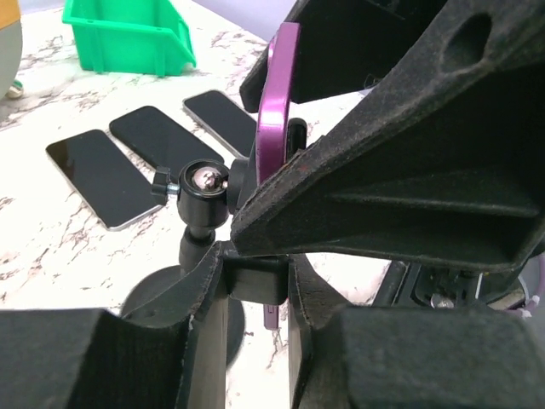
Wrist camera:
Operator: Find which of point <355, 156> and point <194, 200> lies farther from the camera.
Robot: point <194, 200>
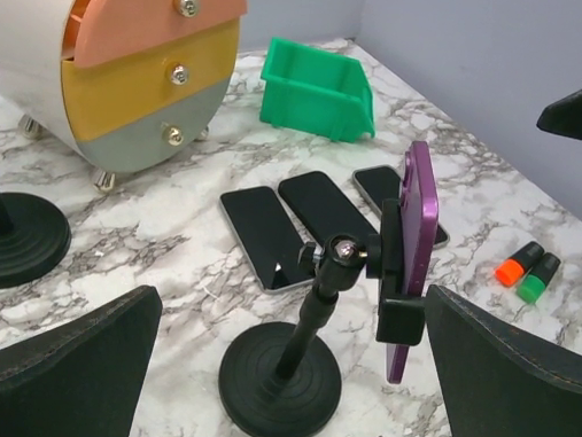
Operator: Find which of point <361, 118> and point <509, 319> lies farther from the camera.
Robot: point <361, 118>
